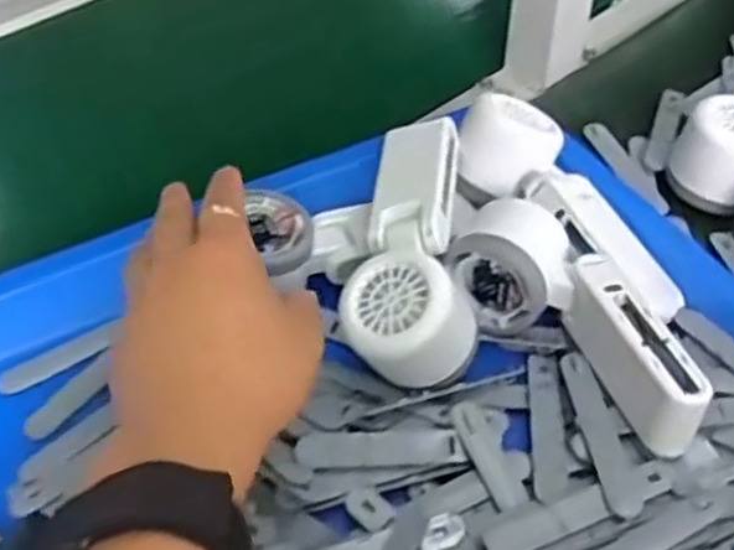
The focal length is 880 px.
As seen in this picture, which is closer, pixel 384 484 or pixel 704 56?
pixel 384 484

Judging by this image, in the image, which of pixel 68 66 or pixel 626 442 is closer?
pixel 626 442

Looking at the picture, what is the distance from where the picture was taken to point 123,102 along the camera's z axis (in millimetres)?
1814

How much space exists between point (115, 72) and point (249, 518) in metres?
1.554

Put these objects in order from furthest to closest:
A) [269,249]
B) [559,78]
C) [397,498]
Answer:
[559,78], [269,249], [397,498]

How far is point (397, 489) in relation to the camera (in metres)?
0.409

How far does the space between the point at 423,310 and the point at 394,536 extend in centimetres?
10.3

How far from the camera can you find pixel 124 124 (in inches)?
72.86

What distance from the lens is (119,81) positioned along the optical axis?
1.791 metres

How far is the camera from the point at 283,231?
1.513 ft

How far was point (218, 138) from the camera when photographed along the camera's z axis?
6.277 ft

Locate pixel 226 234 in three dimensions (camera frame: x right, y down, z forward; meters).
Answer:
(-0.060, -0.017, 0.375)

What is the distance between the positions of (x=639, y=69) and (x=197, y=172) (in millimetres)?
1441

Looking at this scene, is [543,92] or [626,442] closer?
[626,442]

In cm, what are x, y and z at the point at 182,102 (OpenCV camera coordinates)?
(-38.5, -36.1, 183.8)

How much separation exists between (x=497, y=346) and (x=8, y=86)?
66.29 inches

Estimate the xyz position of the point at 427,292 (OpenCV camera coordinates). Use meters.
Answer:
(0.028, 0.008, 0.412)

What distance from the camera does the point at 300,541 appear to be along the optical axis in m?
0.384

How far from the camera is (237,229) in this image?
0.381 meters

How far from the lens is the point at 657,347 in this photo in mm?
406

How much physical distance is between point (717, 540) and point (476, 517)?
0.102 metres

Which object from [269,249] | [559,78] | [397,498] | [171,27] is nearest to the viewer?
[397,498]

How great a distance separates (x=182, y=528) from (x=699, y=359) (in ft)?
1.008
